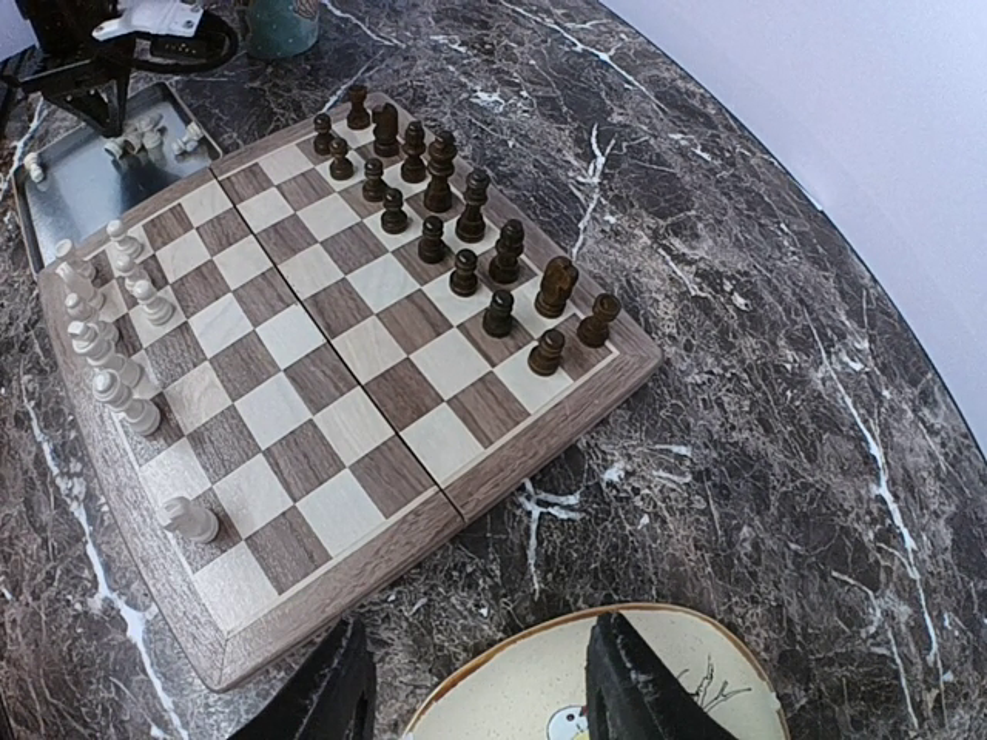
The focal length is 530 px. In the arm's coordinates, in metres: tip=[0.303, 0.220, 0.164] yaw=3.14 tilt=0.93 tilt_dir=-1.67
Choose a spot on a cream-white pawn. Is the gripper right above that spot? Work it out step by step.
Cream-white pawn: at (90, 346)
Going straight down, the gripper lands at: (439, 630)
Error right in the image ≈ -0.170 m
Error up in the image ≈ 0.106 m
Image right, in the arm's axes = (cos(yaw), sin(yaw)) = (cos(3.14), sin(3.14)) = (-1.000, 0.002)
Image up, in the arm's axes = (-sin(yaw), cos(yaw)) = (-0.002, -1.000)
Move = error right × image right + error up × image up = -0.170 × (-1.000, 0.002) + 0.106 × (-0.002, -1.000) = (0.170, -0.106) m
Goal = tip + move = (0.303, 0.220) + (0.170, -0.106) = (0.473, 0.114) m
Length of the move = √(0.170² + (-0.106)²) = 0.200 m
Lined up (within 0.02 m)? 0.200 ≥ 0.02, so no
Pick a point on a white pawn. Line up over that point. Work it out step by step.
White pawn: at (142, 415)
Going straight down, the gripper lands at: (439, 630)
Error right in the image ≈ -0.149 m
Error up in the image ≈ 0.086 m
Image right, in the arm's axes = (cos(yaw), sin(yaw)) = (cos(3.14), sin(3.14)) = (-1.000, 0.002)
Image up, in the arm's axes = (-sin(yaw), cos(yaw)) = (-0.002, -1.000)
Move = error right × image right + error up × image up = -0.149 × (-1.000, 0.002) + 0.086 × (-0.002, -1.000) = (0.149, -0.086) m
Goal = tip + move = (0.303, 0.220) + (0.149, -0.086) = (0.452, 0.134) m
Length of the move = √(0.149² + (-0.086)²) = 0.172 m
Lined up to begin with (within 0.02 m)? 0.172 ≥ 0.02, so no
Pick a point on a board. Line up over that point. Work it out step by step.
Board: at (347, 420)
Going straight down, the gripper lands at: (439, 630)
Error right in the image ≈ -0.046 m
Error up in the image ≈ 0.095 m
Image right, in the arm's axes = (cos(yaw), sin(yaw)) = (cos(3.14), sin(3.14)) = (-1.000, 0.002)
Image up, in the arm's axes = (-sin(yaw), cos(yaw)) = (-0.002, -1.000)
Move = error right × image right + error up × image up = -0.046 × (-1.000, 0.002) + 0.095 × (-0.002, -1.000) = (0.046, -0.095) m
Goal = tip + move = (0.303, 0.220) + (0.046, -0.095) = (0.349, 0.125) m
Length of the move = √(0.046² + (-0.095)²) = 0.106 m
Lined up to begin with (within 0.02 m)? 0.106 ≥ 0.02, so no
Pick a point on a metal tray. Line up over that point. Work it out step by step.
Metal tray: at (87, 188)
Going straight down, the gripper lands at: (439, 630)
Error right in the image ≈ -0.297 m
Error up in the image ≈ 0.286 m
Image right, in the arm's axes = (cos(yaw), sin(yaw)) = (cos(3.14), sin(3.14)) = (-1.000, 0.002)
Image up, in the arm's axes = (-sin(yaw), cos(yaw)) = (-0.002, -1.000)
Move = error right × image right + error up × image up = -0.297 × (-1.000, 0.002) + 0.286 × (-0.002, -1.000) = (0.296, -0.287) m
Goal = tip + move = (0.303, 0.220) + (0.296, -0.287) = (0.599, -0.067) m
Length of the move = √(0.296² + (-0.287)²) = 0.412 m
Lined up to begin with (within 0.02 m)? 0.412 ≥ 0.02, so no
